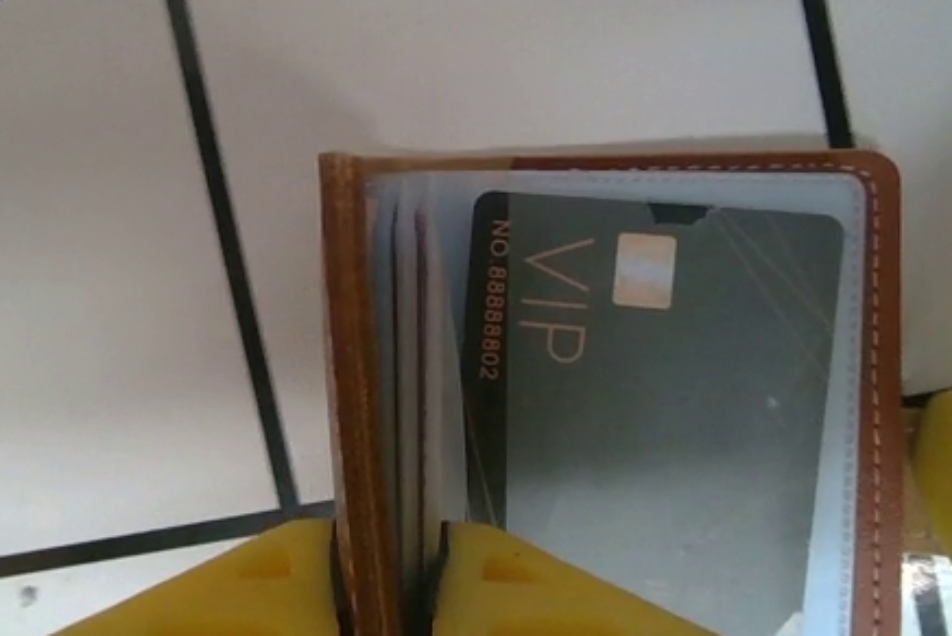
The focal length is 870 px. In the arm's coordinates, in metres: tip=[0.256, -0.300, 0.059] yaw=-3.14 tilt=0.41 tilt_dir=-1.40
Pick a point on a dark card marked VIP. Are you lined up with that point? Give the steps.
Dark card marked VIP: at (664, 381)
Going straight down, the gripper lands at: (388, 569)
Offset right in the image ≈ 0.040 m
Offset up in the image ≈ 0.013 m
Image right, in the arm's axes = (cos(yaw), sin(yaw)) = (cos(-3.14), sin(-3.14)) = (-1.000, -0.002)
Image up, in the arm's axes = (-sin(yaw), cos(yaw)) = (0.002, -1.000)
Move = offset right * image right + offset up * image up = 0.040 * (-1.000, -0.002) + 0.013 * (0.002, -1.000) = (-0.040, -0.013) m
New position = tip + move = (0.256, -0.300) + (-0.040, -0.013) = (0.216, -0.313) m
Length of the move = sqrt((-0.040)^2 + (-0.013)^2) = 0.042 m
Lined up (within 0.02 m)? 0.042 >= 0.02, so no
